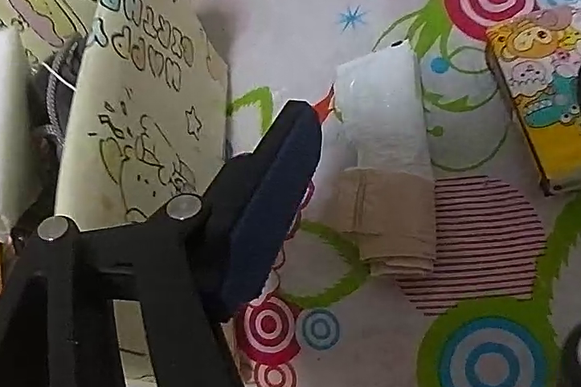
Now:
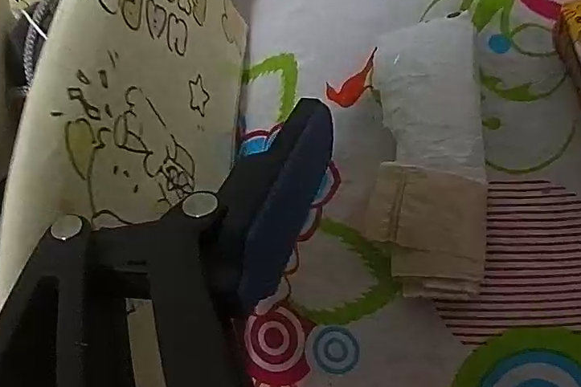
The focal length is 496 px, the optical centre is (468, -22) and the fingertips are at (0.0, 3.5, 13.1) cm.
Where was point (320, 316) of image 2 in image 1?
[305, 302]
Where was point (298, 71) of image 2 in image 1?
[273, 101]
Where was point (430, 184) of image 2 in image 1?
[384, 181]
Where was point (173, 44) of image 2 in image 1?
[171, 82]
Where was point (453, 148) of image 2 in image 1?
[403, 152]
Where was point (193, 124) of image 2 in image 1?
[191, 146]
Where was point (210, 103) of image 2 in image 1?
[203, 130]
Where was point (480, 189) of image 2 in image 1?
[427, 185]
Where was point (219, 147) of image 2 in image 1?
[213, 166]
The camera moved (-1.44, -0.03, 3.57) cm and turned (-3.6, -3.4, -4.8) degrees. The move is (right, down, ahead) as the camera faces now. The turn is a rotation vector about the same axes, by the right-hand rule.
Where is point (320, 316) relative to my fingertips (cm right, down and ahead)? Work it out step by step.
Same point in image 1: (305, 302)
Lens distortion: noticeable, but triangulation still works here
Corrected for the turn = (305, 302) rotated by (3.6, 3.4, 4.8) degrees = (319, 241)
Disparity in y = 241 - 316 = -75 px
Pixels from centre = 241 - (-22) = 263 px
Depth = (focal length · move down - pixels from centre · move ahead) / disparity = (496 · (-0.03) - 263 · 3.57) / (-75) = (-14.88 - 938.91) / (-75) = -953.79 / (-75) = 12.7 cm
Right of the camera ≈ -4.8 cm
Down from the camera ≈ 10.9 cm
From the fingertips = (right, down, depth) - fingertips = (-4.8, 10.9, 12.7) - (0.0, 3.5, 13.1) = (-4.8, 7.4, -0.4) cm
Between the fingers? no
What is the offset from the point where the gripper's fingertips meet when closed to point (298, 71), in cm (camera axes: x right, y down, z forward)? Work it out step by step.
Same point in image 1: (273, 101)
Lens distortion: too large to triangulate
Estimated depth ≈ 18.5 cm
Right of the camera ≈ -6.7 cm
Down from the camera ≈ 3.7 cm
From the fingertips = (right, down, depth) - fingertips = (-6.7, 3.7, 18.5) - (0.0, 3.5, 13.1) = (-6.7, 0.2, 5.4) cm
Between the fingers? no
